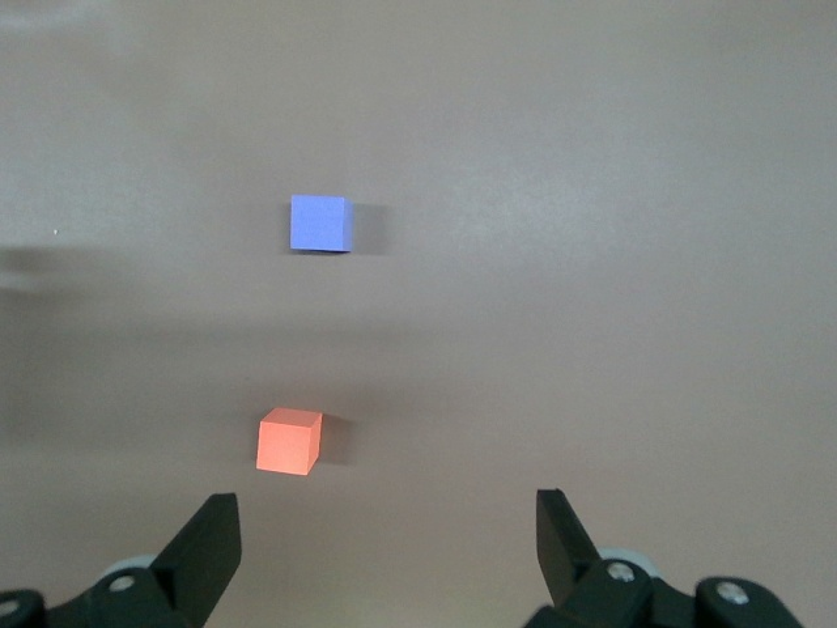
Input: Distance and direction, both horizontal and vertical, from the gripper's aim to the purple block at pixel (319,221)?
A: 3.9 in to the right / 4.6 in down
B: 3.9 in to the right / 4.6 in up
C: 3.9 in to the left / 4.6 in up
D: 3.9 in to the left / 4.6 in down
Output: C
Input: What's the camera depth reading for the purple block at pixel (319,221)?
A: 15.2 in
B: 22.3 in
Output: B
